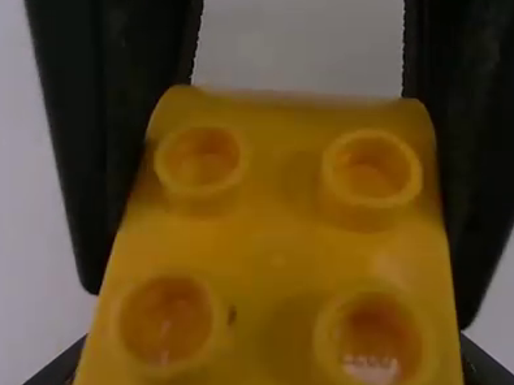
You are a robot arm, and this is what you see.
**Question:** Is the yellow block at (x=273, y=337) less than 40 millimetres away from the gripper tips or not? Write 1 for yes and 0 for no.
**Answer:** 0

